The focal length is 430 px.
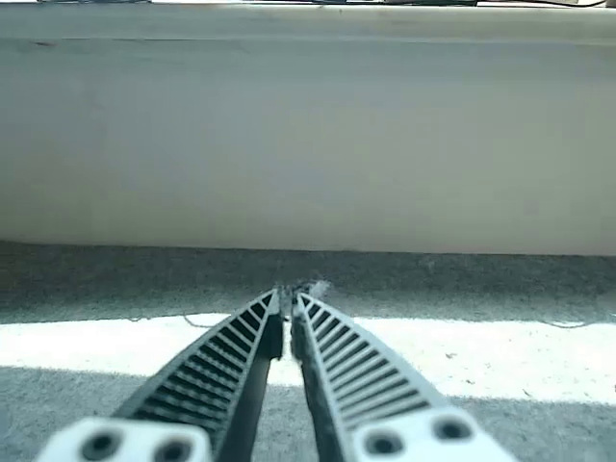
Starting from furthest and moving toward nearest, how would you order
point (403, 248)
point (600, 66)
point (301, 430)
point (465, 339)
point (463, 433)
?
point (403, 248) → point (600, 66) → point (465, 339) → point (301, 430) → point (463, 433)

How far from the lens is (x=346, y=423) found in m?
0.08

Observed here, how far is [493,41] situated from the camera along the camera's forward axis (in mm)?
394

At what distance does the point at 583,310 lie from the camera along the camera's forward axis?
0.43 metres

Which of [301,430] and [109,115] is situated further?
[109,115]

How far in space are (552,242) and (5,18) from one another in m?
0.62

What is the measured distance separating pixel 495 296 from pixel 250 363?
411mm

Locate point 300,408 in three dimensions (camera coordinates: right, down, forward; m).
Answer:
(-0.005, 0.134, 0.327)

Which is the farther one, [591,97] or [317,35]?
[591,97]

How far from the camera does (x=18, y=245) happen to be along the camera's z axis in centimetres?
54.4

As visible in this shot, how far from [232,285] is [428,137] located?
0.872 feet

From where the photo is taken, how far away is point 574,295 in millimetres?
455

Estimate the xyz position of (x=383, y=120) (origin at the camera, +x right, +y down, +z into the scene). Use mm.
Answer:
(80, -117, 462)

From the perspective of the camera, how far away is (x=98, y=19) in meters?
0.40

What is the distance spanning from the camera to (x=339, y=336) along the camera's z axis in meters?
0.11

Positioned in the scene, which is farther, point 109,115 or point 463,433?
point 109,115

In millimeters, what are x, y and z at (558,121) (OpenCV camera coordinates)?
(261, -113, 453)

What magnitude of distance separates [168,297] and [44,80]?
0.27 meters

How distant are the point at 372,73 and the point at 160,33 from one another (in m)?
0.21

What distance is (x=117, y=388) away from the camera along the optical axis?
1.132ft

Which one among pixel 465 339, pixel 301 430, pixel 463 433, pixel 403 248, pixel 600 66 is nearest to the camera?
pixel 463 433

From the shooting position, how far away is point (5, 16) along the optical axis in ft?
1.31

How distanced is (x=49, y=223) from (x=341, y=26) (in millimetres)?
420
